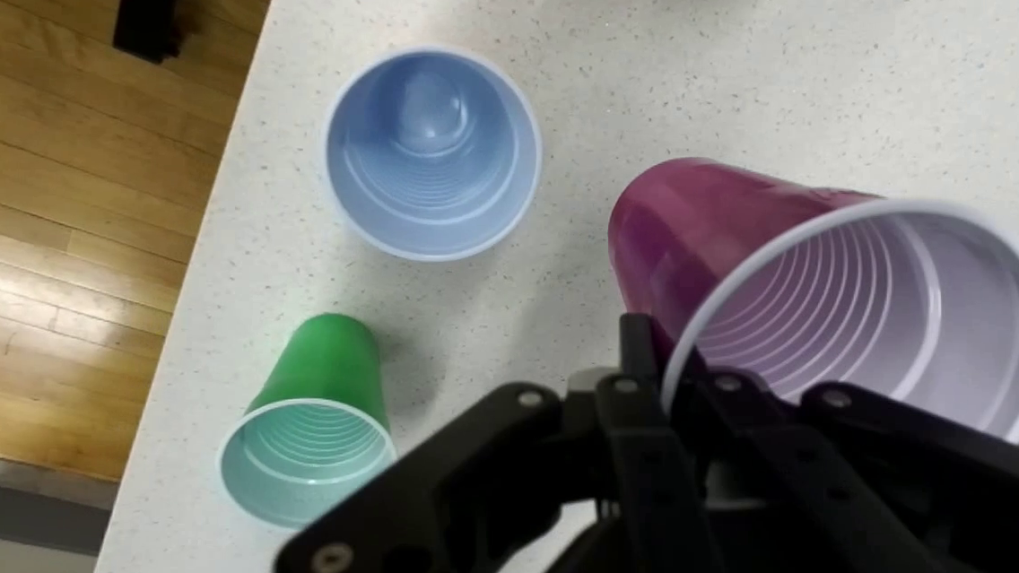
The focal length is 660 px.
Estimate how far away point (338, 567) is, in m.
0.085
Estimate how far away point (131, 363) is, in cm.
129.9
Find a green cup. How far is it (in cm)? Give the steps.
Pixel: (309, 445)
Edge pixels: (264, 519), (376, 346)
Size in the image = sqrt((376 - 264)^2 + (519 - 346)^2) = 206 px
Physical size ≈ 11.7 cm
Depth = focal length * physical size / size in the image = 660 * 11.7 / 206 = 37.5 cm
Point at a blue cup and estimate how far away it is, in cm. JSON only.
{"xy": [432, 153], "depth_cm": 38.2}
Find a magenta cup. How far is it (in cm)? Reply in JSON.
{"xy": [866, 290], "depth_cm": 19.3}
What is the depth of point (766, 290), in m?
0.228
